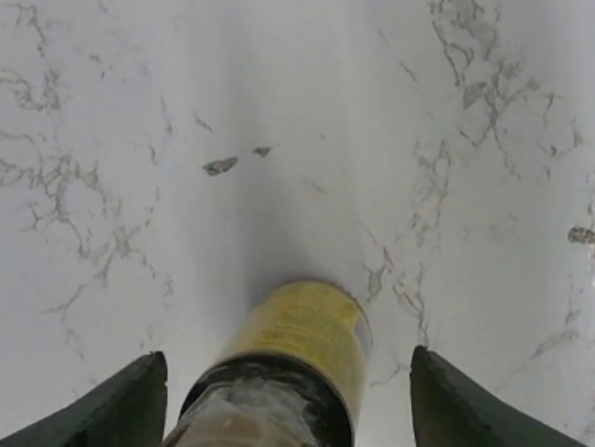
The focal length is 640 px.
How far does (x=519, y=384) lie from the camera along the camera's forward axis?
0.222m

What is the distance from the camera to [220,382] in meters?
0.119

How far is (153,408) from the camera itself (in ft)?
0.427

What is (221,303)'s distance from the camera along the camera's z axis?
9.16 inches

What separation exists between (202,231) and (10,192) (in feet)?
0.246

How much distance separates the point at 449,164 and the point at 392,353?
69 millimetres

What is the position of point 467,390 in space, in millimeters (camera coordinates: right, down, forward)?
(31, 31, 115)

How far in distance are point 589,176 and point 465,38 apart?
0.062 meters

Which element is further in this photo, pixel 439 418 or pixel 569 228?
pixel 569 228

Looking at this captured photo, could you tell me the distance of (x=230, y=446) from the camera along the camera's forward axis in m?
0.087

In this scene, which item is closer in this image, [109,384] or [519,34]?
[109,384]

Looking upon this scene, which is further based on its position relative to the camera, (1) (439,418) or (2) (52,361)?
(2) (52,361)

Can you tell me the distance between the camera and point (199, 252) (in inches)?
9.17

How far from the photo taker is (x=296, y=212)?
0.750ft

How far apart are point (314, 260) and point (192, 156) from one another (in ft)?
0.188

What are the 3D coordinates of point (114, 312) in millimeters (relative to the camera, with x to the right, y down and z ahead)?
(-69, 34, 237)

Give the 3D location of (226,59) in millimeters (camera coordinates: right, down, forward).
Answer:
(-25, -57, 230)

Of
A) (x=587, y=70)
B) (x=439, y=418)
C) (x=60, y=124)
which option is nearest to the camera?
(x=439, y=418)

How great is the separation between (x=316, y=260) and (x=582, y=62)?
0.111 metres

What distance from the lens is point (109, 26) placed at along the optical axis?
0.234 meters

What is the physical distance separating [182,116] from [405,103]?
7.8 cm

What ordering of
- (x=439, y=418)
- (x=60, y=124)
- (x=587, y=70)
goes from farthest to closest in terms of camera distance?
1. (x=60, y=124)
2. (x=587, y=70)
3. (x=439, y=418)

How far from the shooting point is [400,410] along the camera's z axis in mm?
227
